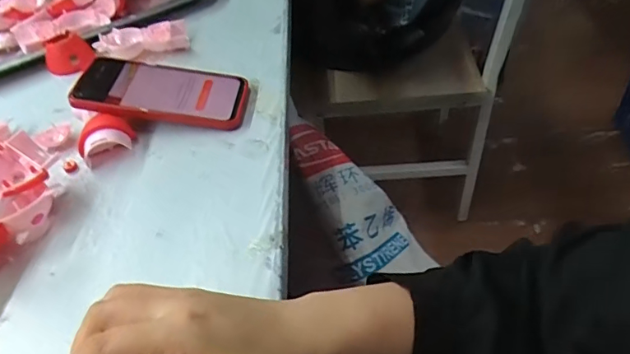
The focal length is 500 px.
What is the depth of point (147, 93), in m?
0.503
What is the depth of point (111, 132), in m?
0.462
